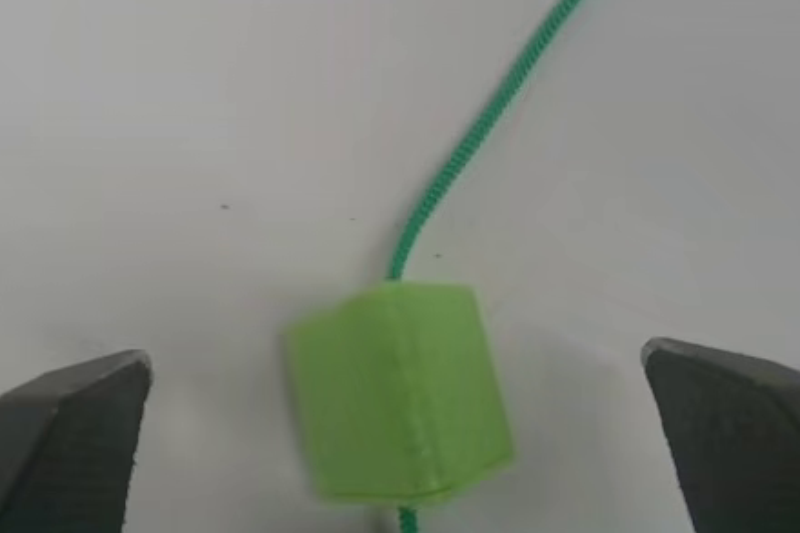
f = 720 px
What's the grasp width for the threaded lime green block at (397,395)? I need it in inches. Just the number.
1.1

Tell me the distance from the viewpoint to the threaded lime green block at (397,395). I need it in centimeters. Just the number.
9.0

